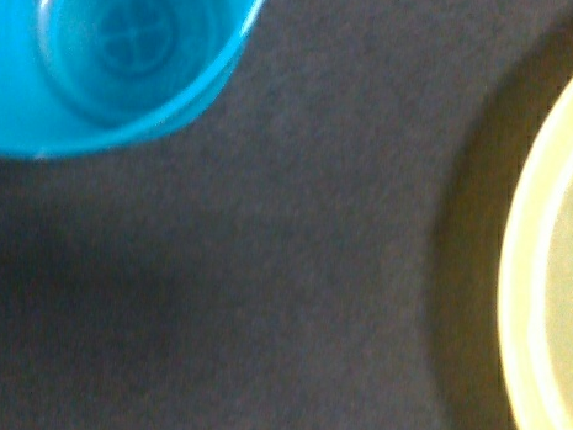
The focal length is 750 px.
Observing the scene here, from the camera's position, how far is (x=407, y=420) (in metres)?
0.204

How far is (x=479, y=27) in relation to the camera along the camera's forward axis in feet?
0.673

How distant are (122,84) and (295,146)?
0.162ft

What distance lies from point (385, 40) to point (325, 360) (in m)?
0.088

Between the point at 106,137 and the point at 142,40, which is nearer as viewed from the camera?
the point at 106,137

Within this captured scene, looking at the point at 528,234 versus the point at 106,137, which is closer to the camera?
the point at 106,137

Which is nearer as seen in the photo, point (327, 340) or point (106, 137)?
point (106, 137)

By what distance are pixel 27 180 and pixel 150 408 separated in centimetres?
7.0

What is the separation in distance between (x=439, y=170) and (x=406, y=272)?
0.029 meters

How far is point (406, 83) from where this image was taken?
0.672ft

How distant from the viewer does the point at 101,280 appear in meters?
0.203

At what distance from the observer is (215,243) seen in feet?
0.667

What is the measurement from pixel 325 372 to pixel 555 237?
7.1cm

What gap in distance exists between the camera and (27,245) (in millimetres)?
202

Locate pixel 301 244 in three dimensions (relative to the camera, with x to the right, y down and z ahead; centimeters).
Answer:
(0.4, 0.8, 20.4)

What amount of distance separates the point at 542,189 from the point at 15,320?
14.4 centimetres

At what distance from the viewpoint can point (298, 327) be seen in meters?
0.204

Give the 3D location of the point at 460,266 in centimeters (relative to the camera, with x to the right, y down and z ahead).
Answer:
(4.7, 1.4, 20.5)

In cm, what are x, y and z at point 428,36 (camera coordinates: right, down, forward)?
(3.8, -4.8, 20.5)

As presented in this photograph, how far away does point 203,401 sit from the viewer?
203mm

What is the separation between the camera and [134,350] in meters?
0.203
